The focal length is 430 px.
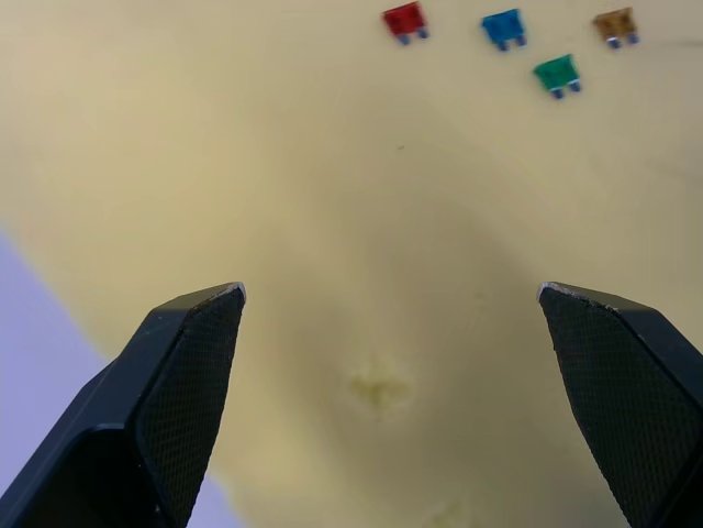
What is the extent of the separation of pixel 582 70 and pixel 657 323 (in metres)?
0.174

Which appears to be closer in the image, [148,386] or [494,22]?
[148,386]

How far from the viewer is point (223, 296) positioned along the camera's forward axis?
90 millimetres

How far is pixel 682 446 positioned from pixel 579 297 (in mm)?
32

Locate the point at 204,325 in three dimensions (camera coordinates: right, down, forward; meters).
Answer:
(-0.027, 0.012, 0.078)

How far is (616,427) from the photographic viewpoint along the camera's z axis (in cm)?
7.2

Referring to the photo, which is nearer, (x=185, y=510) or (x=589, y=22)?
(x=185, y=510)

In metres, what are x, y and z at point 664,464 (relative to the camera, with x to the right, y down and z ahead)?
(0.045, 0.030, 0.061)

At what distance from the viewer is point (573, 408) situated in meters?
0.089

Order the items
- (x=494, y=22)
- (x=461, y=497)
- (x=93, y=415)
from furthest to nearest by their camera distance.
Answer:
(x=494, y=22) → (x=461, y=497) → (x=93, y=415)

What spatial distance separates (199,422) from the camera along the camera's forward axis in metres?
0.075

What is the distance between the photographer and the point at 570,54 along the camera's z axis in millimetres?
206

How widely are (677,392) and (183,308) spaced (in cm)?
7.7

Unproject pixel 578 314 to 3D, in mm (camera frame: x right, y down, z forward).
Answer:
(45, 11, 86)

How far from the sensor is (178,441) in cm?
6.7

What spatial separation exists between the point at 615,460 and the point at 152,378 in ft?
0.252

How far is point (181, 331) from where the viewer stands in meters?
0.070

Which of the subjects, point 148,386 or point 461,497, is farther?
point 461,497

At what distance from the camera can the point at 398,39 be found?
208mm

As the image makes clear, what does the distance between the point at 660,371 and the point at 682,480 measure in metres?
0.016

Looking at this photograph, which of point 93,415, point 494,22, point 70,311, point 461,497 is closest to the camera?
point 93,415

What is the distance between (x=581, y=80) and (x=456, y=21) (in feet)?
0.217

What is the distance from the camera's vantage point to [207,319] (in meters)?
0.080
